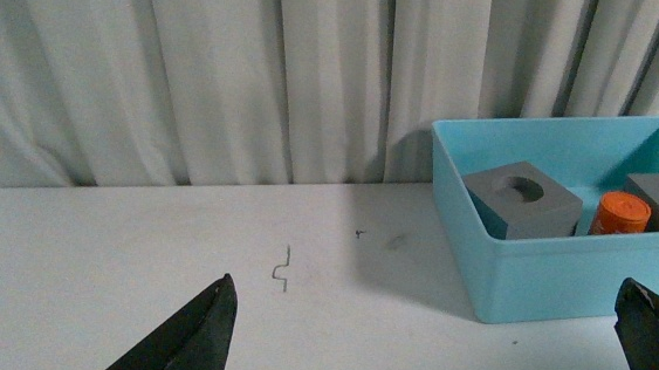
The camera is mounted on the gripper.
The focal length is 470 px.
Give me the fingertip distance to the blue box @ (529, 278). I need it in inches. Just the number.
12.3
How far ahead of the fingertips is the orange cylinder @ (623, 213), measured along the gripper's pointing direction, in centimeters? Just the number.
28.2
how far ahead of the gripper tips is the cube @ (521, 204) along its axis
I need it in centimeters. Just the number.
29.9
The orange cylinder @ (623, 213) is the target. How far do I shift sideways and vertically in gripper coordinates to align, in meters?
right 0.223; down 0.169
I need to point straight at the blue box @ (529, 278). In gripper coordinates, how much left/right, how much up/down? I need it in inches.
right 4.7; down 7.5
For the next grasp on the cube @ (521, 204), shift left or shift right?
right
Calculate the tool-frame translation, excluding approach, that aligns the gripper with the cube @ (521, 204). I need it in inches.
right 5.2; down 6.7
